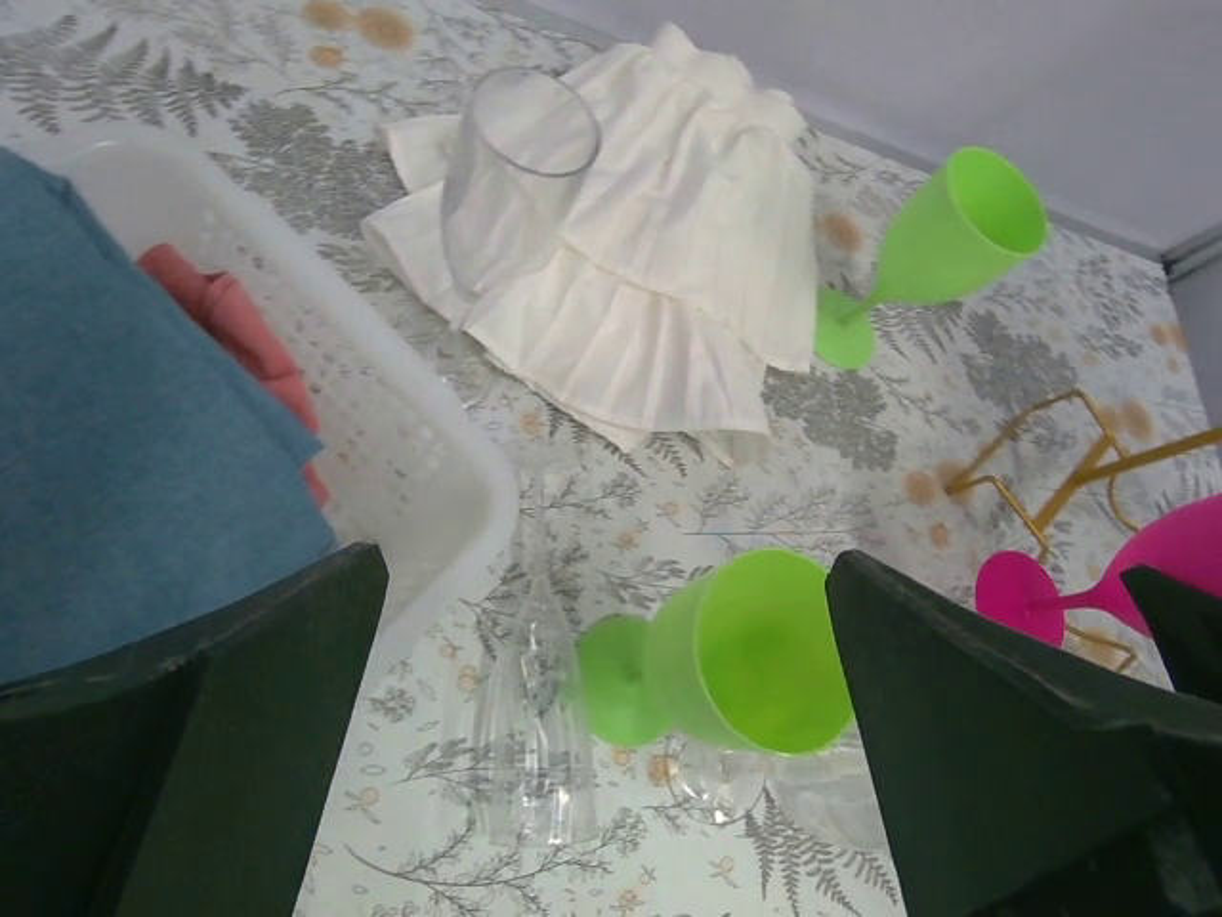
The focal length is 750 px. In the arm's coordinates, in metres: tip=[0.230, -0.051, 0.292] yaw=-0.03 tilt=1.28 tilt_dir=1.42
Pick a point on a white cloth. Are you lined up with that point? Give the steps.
White cloth: pixel (676, 287)
Going straight down, the gripper lands at: (406, 688)
Offset right in the image ≈ 0.143 m
Offset up in the image ≈ 0.257 m
Image right, in the arm's axes = (cos(yaw), sin(yaw)) = (cos(-0.03), sin(-0.03)) = (1.000, -0.030)
Image up, in the arm's axes = (-sin(yaw), cos(yaw)) = (0.030, 1.000)
Move = offset right · image right + offset up · image up = 0.143 · (1.000, -0.030) + 0.257 · (0.030, 1.000) = (0.151, 0.253) m
Target = tip + move = (0.230, -0.051) + (0.151, 0.253) = (0.381, 0.202) m
Distance to move = √(0.151² + 0.253²) = 0.295 m
Lined up (within 0.02 m)? 0.295 ≥ 0.02, so no
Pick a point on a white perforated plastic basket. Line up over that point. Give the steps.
White perforated plastic basket: pixel (422, 486)
Going straight down, the gripper lands at: (406, 688)
Offset right in the image ≈ -0.010 m, ignoring height (the point only appears right of the landing spot because of the viewpoint)
Offset up in the image ≈ 0.090 m
Image right, in the arm's axes = (cos(yaw), sin(yaw)) = (cos(-0.03), sin(-0.03)) = (1.000, -0.030)
Image up, in the arm's axes = (-sin(yaw), cos(yaw)) = (0.030, 1.000)
Move = offset right · image right + offset up · image up = -0.010 · (1.000, -0.030) + 0.090 · (0.030, 1.000) = (-0.007, 0.090) m
Target = tip + move = (0.230, -0.051) + (-0.007, 0.090) = (0.223, 0.039) m
Distance to move = √((-0.007)² + 0.090²) = 0.090 m
Already lined up (within 0.02 m)? 0.090 ≥ 0.02, so no
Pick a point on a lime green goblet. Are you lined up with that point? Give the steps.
Lime green goblet: pixel (978, 239)
Going straight down, the gripper lands at: (406, 688)
Offset right in the image ≈ 0.293 m
Offset up in the image ≈ 0.258 m
Image right, in the arm's axes = (cos(yaw), sin(yaw)) = (cos(-0.03), sin(-0.03)) = (1.000, -0.030)
Image up, in the arm's axes = (-sin(yaw), cos(yaw)) = (0.030, 1.000)
Move = offset right · image right + offset up · image up = 0.293 · (1.000, -0.030) + 0.258 · (0.030, 1.000) = (0.301, 0.249) m
Target = tip + move = (0.230, -0.051) + (0.301, 0.249) = (0.531, 0.198) m
Distance to move = √(0.301² + 0.249²) = 0.391 m
Lined up (within 0.02 m)? 0.391 ≥ 0.02, so no
